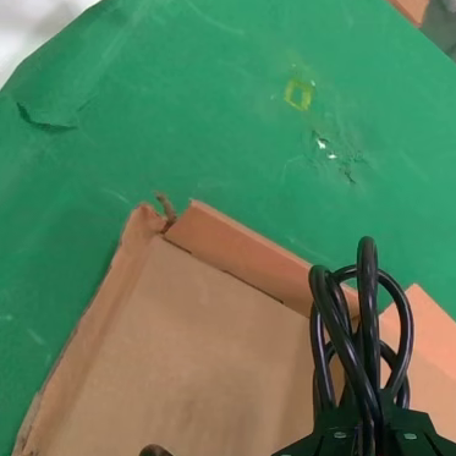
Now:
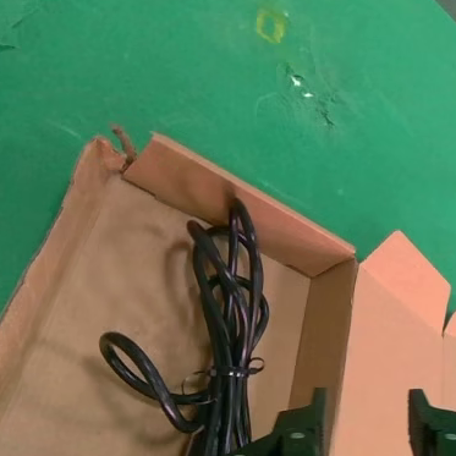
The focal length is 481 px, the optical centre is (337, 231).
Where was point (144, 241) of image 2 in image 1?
[181, 294]
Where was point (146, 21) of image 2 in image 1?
[188, 97]
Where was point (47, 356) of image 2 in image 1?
[92, 399]
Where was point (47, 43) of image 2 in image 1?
[104, 121]
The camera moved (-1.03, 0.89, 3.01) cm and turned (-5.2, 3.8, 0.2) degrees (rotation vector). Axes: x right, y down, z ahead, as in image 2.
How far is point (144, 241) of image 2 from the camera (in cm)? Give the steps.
Match in image 1: (181, 294)
Lens distortion: small
With the camera's turn undone = (181, 294) rotated by (5.2, -3.8, -0.2) degrees = (146, 252)
Parallax in y = 252 - 241 = 11 px
Pixels from centre = 252 - 231 = 21 px
Depth = (focal length · move down - pixels from centre · move ahead) / parallax = (481 · 0.89 - 21 · 3.01) / 11 = (428.09 - 63.21) / 11 = 364.88 / 11 = 33.2 cm
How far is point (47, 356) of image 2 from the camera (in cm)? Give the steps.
Match in image 1: (92, 399)
Lens distortion: too large to triangulate
Depth by eye ≈ 26.5 cm
